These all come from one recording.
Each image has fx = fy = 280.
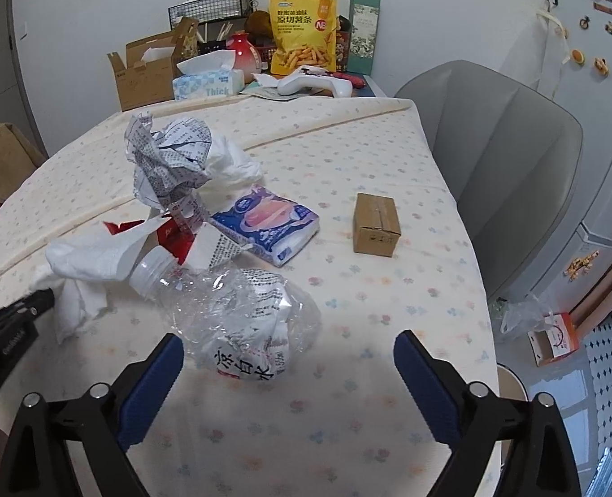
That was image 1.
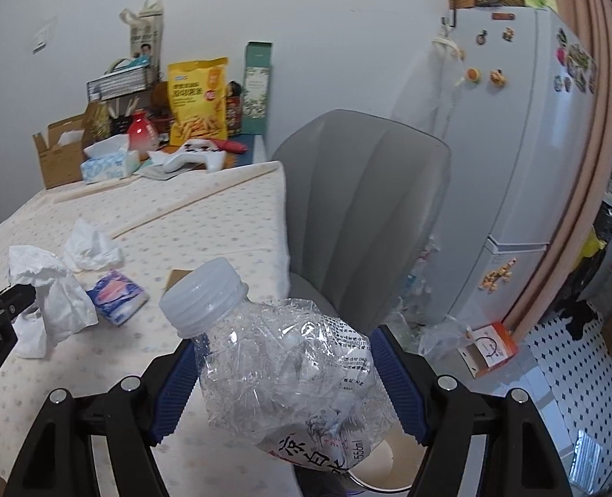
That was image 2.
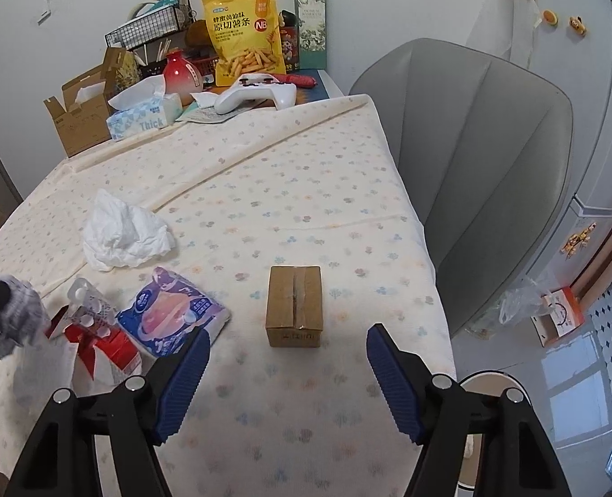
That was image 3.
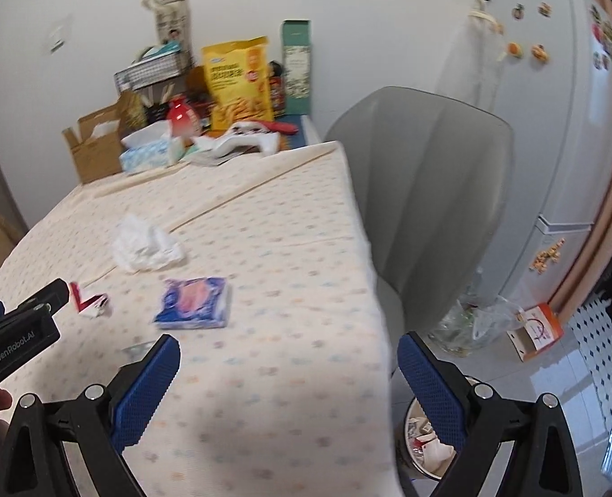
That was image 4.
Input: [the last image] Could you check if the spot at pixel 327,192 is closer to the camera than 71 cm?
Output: yes
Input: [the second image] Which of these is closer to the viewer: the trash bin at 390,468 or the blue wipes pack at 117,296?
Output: the blue wipes pack
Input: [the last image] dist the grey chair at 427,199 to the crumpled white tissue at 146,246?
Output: 52.1 cm
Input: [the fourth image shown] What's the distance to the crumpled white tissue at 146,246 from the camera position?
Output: 27.9 cm
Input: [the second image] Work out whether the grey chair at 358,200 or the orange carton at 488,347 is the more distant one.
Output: the orange carton
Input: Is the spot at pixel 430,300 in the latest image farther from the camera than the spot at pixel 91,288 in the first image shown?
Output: yes
